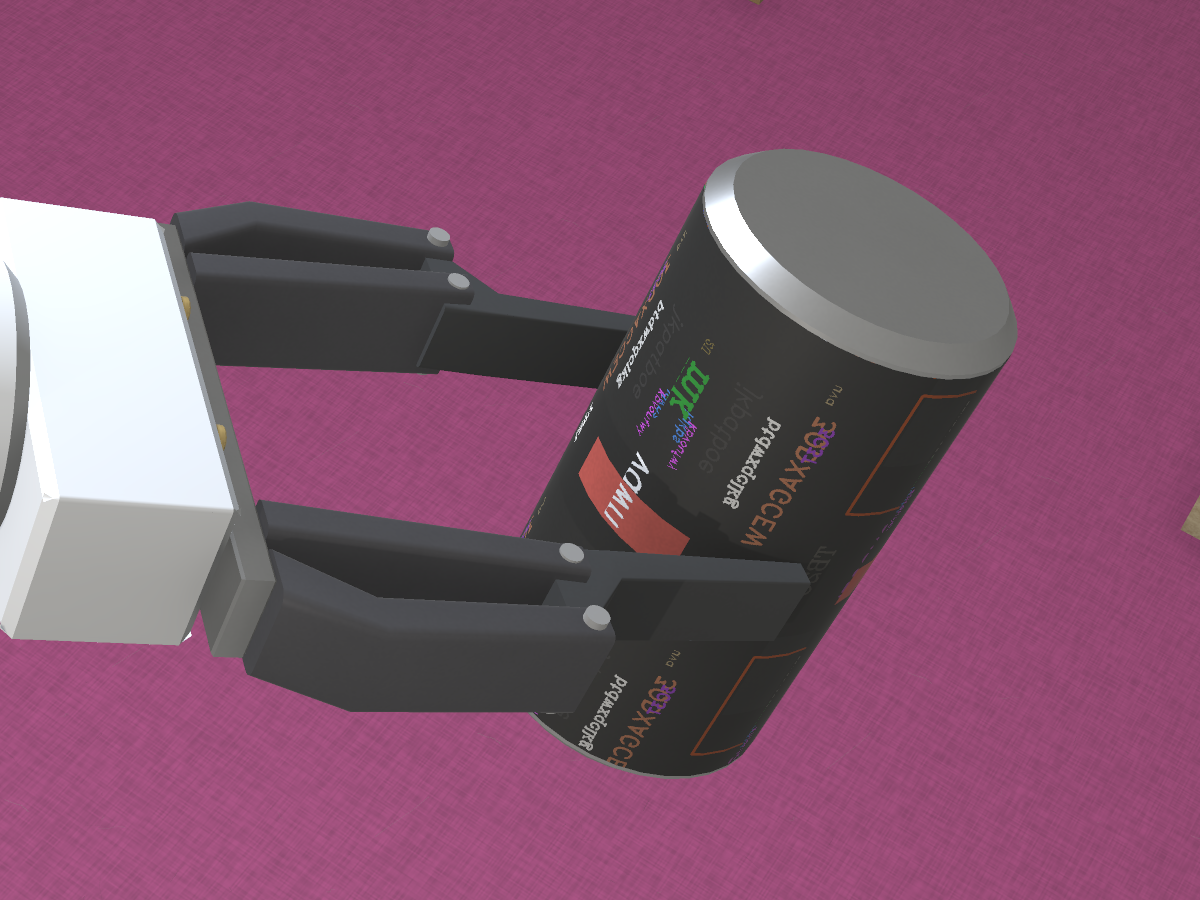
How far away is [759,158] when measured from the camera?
40.0 cm

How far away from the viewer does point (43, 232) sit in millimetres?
368

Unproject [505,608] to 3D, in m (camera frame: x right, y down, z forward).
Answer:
(-0.016, 0.027, 0.352)

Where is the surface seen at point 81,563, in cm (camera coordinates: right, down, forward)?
(-8.2, 1.8, 33.2)

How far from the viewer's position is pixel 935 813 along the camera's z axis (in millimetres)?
1597

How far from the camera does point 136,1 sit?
206.3 centimetres

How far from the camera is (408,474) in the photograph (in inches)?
68.58

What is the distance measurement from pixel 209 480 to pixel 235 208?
0.291 feet

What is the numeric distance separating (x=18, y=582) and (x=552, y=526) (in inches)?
4.88

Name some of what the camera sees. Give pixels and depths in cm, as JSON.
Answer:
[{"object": "can", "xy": [769, 429], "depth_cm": 38.1}]

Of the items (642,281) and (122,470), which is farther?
(642,281)

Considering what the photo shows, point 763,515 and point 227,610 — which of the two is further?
point 763,515

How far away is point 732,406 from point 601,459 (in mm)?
37

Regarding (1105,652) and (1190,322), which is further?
(1190,322)

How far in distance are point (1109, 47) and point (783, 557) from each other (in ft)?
6.22

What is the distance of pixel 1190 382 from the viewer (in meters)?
1.90

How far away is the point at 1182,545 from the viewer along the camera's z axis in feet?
5.84

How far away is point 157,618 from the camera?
13.63 inches
